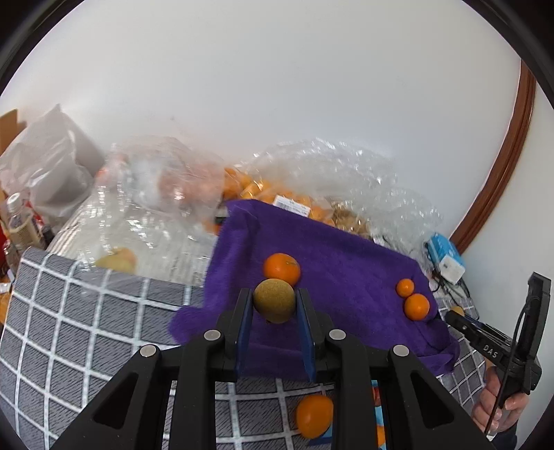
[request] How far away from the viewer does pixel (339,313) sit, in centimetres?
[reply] 23.5
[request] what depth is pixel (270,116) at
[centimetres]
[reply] 33.4
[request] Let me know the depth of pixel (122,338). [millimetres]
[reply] 133
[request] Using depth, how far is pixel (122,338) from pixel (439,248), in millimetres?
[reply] 668
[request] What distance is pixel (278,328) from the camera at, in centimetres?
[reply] 19.5
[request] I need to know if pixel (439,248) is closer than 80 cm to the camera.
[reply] yes
